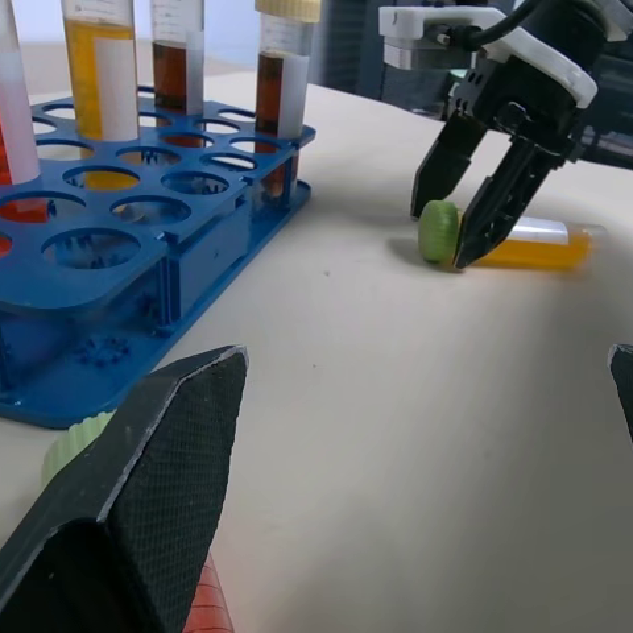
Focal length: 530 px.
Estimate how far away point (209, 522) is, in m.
0.080
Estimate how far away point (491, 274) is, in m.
0.310
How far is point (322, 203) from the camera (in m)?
0.363
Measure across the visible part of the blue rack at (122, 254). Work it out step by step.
Physical size ~ 7.9 cm
Endpoints: (39, 178), (195, 321)
Size in the image = sqrt((195 - 39)**2 + (321 - 178)**2) = 212 px
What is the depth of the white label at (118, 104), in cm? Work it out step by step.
Physical size ~ 4.4 cm
Endpoints: (113, 38), (122, 141)
Size in the image = sqrt((122 - 113)**2 + (141 - 38)**2) = 103 px
Distance = focal length * physical size / size in the image = 530 * 4.4 / 103 = 22.6 cm
